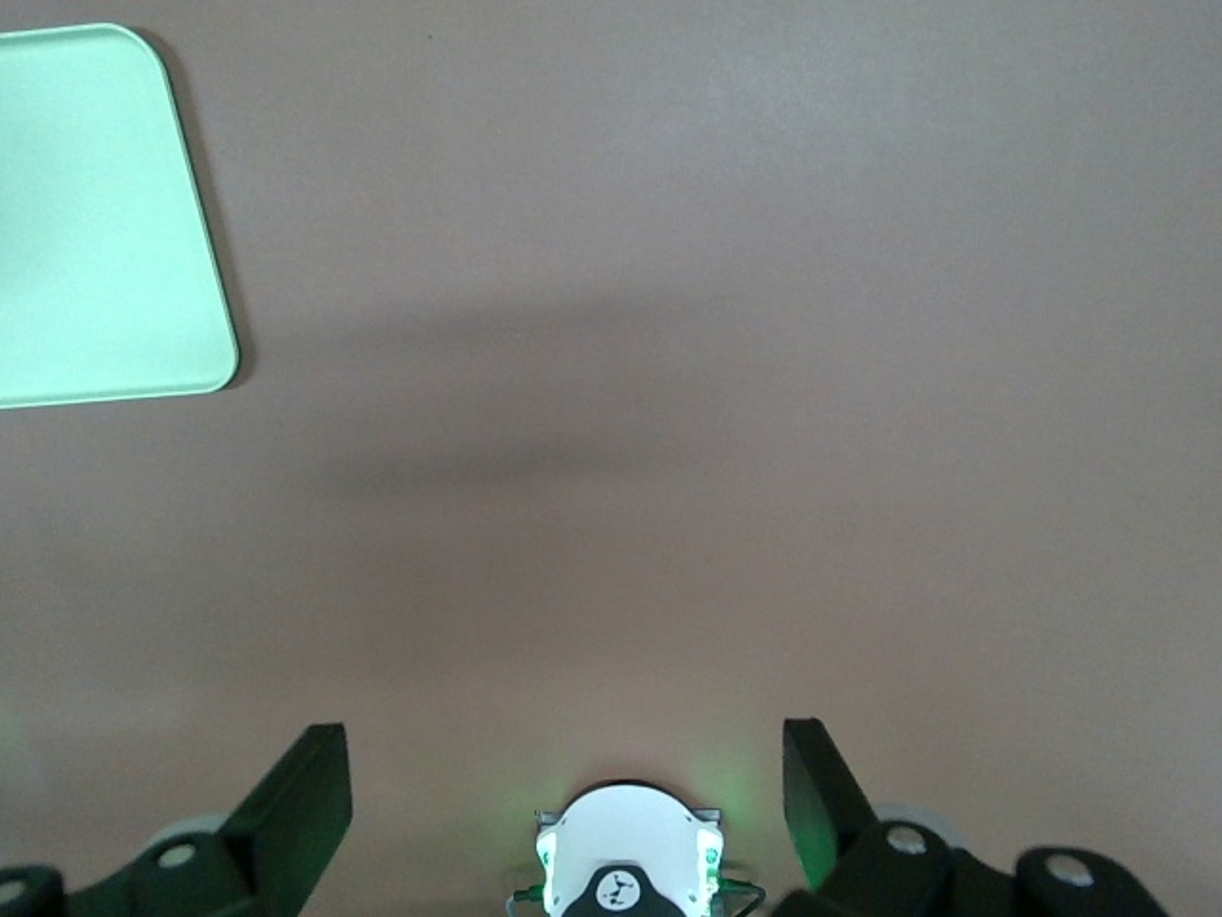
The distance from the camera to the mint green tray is 58 cm.
